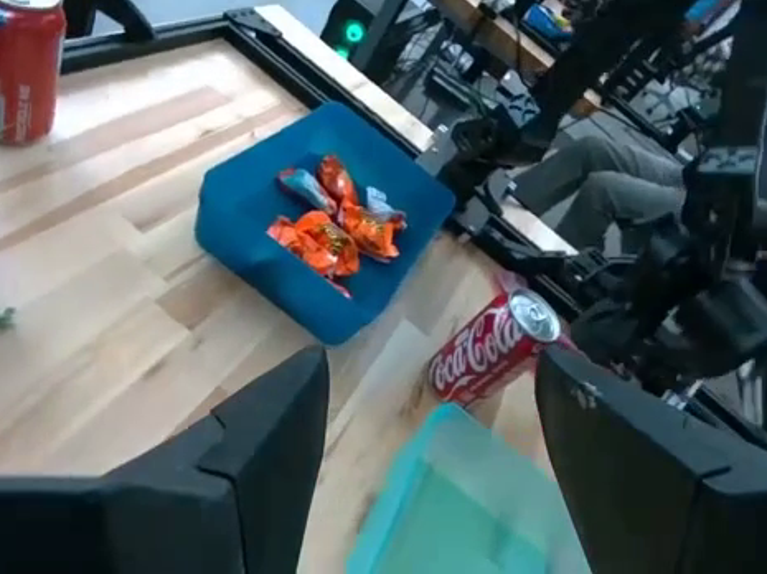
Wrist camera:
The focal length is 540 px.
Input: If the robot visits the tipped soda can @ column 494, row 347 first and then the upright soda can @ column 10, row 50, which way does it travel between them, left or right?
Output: left
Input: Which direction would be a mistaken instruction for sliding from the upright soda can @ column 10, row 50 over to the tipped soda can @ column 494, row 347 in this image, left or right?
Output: left
